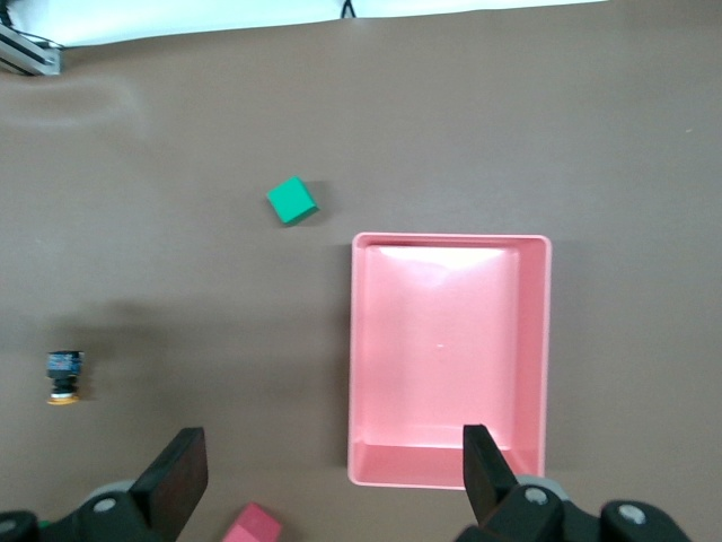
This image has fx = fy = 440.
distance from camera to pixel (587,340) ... 624mm
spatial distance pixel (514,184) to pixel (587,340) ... 247mm
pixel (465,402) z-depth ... 638mm
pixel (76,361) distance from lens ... 658mm
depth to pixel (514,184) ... 624mm
